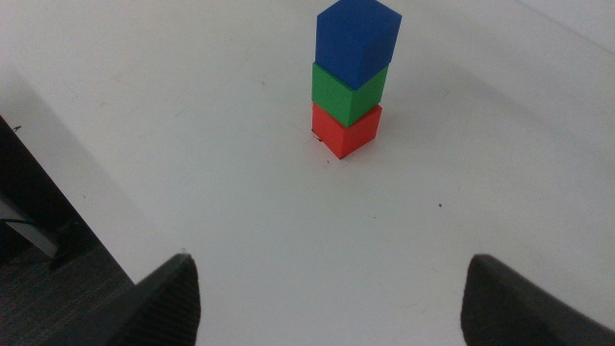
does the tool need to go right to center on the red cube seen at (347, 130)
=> Yes.
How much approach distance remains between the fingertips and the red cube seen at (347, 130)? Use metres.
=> 0.312 metres.
